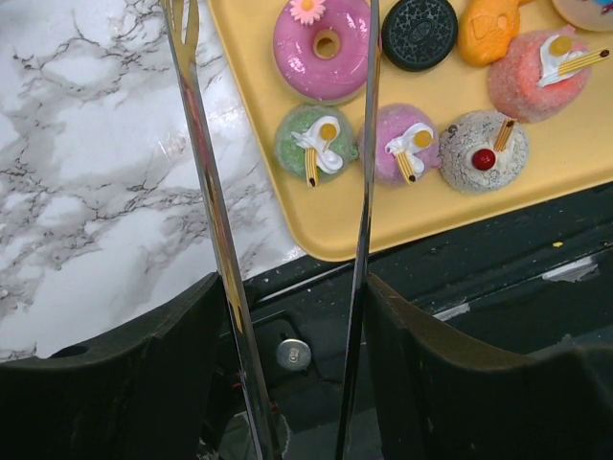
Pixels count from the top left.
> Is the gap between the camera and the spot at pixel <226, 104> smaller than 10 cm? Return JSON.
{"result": false}
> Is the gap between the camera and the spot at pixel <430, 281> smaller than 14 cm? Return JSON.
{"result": false}
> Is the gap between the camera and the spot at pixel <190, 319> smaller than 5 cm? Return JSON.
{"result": false}
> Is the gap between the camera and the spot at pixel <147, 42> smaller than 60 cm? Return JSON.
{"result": true}
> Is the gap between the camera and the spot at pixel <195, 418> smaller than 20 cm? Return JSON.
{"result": true}
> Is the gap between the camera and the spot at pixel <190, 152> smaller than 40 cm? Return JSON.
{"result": true}
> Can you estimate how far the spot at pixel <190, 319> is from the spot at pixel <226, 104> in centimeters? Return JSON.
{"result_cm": 20.3}
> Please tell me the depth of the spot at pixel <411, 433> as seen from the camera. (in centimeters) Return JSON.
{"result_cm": 7.8}
